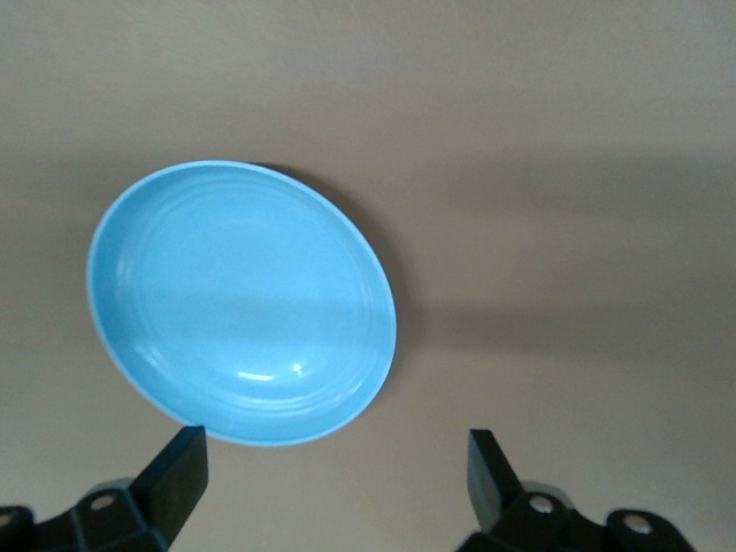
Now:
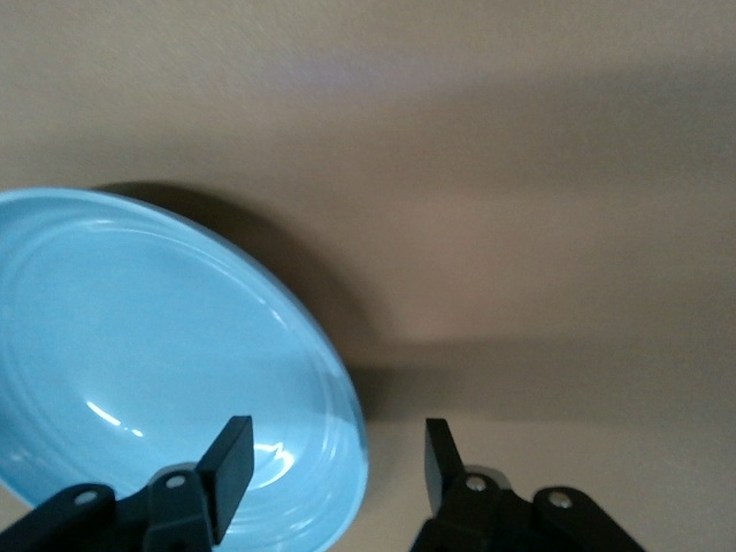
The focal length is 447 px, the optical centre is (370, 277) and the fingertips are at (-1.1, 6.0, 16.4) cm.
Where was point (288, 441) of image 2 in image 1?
[334, 356]
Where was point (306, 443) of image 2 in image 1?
[348, 360]
